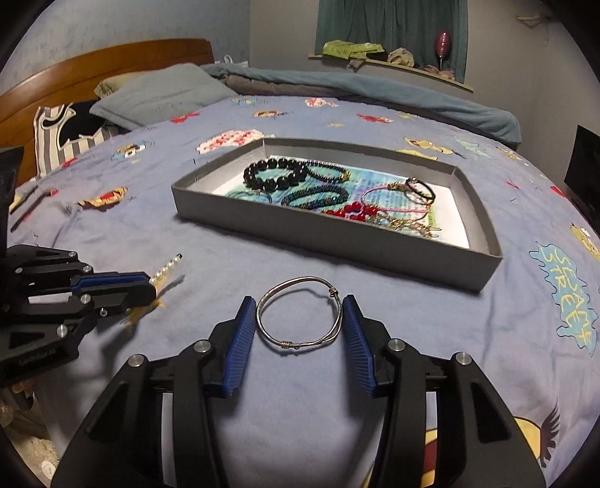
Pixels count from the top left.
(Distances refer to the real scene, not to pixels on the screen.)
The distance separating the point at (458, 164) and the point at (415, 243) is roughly 15 in.
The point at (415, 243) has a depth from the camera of 5 in.
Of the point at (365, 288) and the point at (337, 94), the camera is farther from the point at (337, 94).
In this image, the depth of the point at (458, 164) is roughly 14 in.
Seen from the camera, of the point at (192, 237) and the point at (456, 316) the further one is the point at (192, 237).
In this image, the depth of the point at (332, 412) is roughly 3 in.
